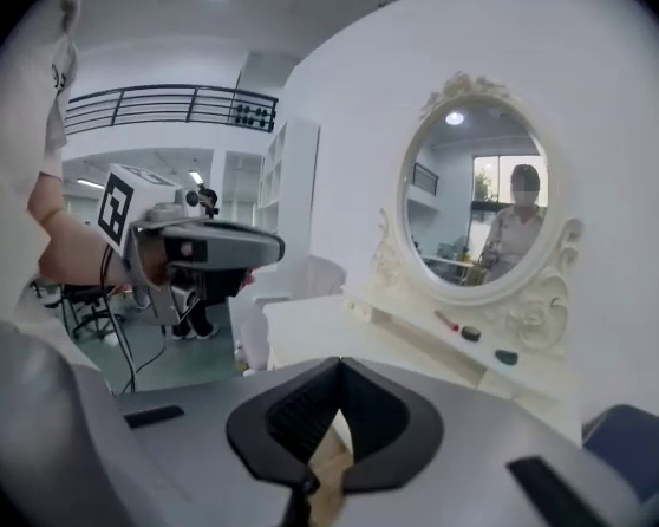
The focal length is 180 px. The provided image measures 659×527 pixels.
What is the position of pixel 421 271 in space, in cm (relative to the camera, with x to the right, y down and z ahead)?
(29.8, 2.3, 53.8)

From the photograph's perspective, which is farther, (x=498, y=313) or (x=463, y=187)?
(x=463, y=187)

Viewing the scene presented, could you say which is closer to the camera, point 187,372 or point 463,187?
point 463,187

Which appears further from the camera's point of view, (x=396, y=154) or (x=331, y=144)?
(x=331, y=144)

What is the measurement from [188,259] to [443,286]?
0.575 m

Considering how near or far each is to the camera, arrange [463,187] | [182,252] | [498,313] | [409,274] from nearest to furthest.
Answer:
[182,252] → [498,313] → [463,187] → [409,274]

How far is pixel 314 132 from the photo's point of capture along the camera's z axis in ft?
3.721

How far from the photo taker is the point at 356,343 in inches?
19.18

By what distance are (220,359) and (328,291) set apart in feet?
3.445

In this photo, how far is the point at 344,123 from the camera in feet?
2.911

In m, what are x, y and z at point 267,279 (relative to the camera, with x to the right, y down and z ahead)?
(-0.435, 0.109, 1.214)

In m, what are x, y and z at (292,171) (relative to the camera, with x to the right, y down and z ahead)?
(-0.257, -0.626, 1.145)

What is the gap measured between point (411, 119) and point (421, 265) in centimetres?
53.0

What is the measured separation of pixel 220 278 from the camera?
17.4 centimetres

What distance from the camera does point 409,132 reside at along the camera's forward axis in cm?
52.5

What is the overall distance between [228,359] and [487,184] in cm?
177.9

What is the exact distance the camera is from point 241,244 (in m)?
0.143

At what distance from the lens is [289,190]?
3.840 feet

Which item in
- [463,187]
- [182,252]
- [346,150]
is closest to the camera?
[182,252]

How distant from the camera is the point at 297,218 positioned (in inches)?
48.59

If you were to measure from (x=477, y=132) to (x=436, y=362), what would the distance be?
65.6 cm

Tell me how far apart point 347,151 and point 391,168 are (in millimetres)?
355

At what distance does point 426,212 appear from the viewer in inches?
21.10
